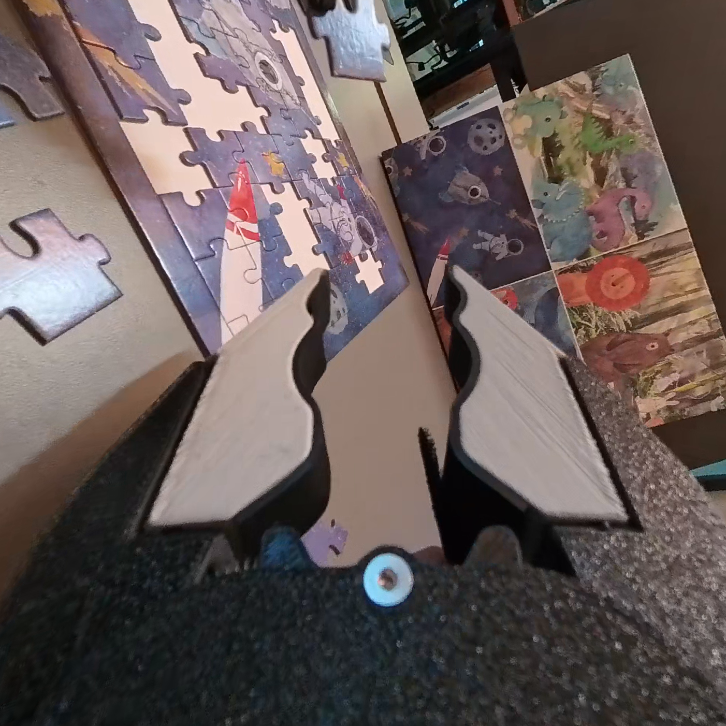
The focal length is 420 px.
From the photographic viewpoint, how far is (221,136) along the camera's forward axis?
191mm

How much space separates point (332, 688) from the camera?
0.05 m

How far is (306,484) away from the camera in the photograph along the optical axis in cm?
7.4

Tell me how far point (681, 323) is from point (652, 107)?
19.5 centimetres

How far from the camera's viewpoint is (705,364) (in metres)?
0.32

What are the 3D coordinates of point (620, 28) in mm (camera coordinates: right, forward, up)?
(232, 326, 303)

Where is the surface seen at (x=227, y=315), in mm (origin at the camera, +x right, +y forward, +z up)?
(-54, 172, 21)

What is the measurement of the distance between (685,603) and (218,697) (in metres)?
0.06

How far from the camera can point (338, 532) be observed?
200mm

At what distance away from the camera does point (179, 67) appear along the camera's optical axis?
17.8 centimetres

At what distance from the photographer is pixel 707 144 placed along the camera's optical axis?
0.33 metres

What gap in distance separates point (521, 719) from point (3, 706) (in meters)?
0.06

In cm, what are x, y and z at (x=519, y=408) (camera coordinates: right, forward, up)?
(3.0, 8.0, -0.8)

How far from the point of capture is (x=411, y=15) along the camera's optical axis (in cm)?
249.9

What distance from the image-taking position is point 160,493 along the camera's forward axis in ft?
0.23

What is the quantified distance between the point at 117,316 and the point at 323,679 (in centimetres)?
12.2
